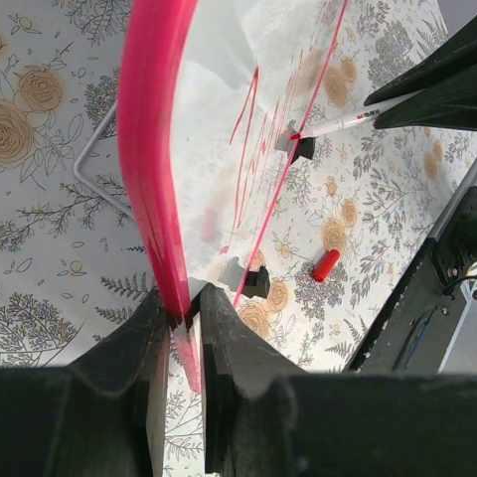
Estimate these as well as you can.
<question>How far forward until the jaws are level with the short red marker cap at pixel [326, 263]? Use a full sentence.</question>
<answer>Along where the gripper points, the separation between its tips and the short red marker cap at pixel [326, 263] is 17 centimetres.</answer>
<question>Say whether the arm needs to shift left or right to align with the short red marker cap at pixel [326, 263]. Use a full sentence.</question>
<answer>Measured against the claw, the short red marker cap at pixel [326, 263] lies right.</answer>
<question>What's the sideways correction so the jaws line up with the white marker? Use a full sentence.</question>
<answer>The lateral offset of the white marker from the gripper fingertips is 11 centimetres to the right.</answer>
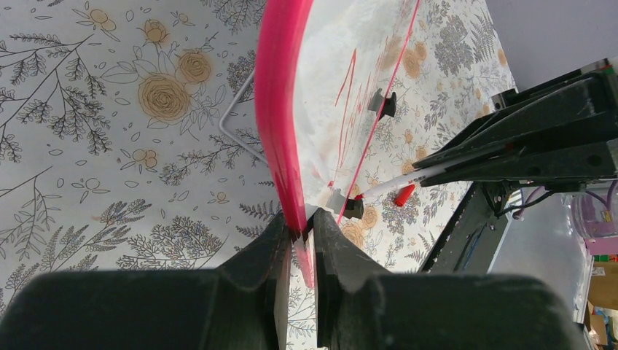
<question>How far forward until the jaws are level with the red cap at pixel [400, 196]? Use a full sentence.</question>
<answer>Along where the gripper points, the separation between its tips and the red cap at pixel [400, 196] is 17 centimetres.</answer>
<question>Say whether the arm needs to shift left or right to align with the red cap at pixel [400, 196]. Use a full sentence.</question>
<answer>Measured against the claw, the red cap at pixel [400, 196] lies right.</answer>
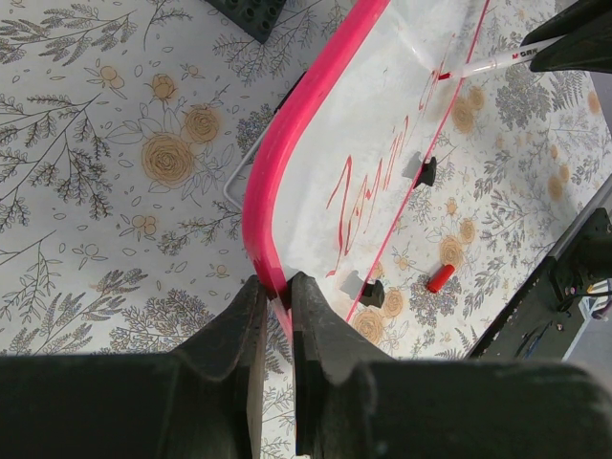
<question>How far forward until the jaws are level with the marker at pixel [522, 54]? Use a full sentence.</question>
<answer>Along where the gripper points, the separation between its tips and the marker at pixel [522, 54] is 17 centimetres.</answer>
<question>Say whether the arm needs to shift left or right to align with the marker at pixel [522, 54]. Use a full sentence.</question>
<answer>Measured against the claw, the marker at pixel [522, 54] lies right.</answer>
